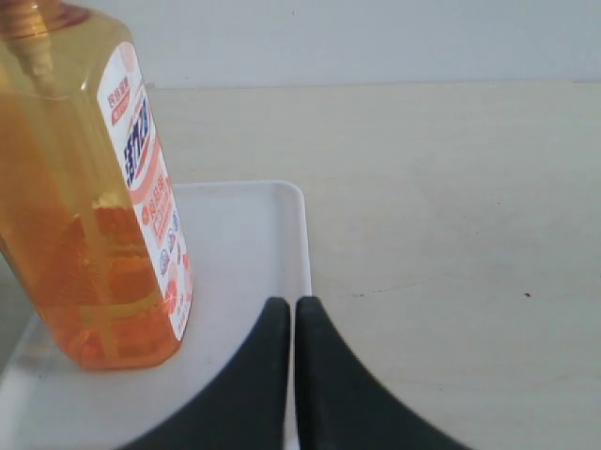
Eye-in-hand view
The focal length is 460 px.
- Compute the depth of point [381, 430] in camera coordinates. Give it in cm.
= 6.3
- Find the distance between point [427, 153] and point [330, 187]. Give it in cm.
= 12.9
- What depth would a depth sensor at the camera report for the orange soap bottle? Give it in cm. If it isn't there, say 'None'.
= 22.9
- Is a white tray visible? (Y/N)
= Y
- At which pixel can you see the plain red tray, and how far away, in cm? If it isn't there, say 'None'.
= None
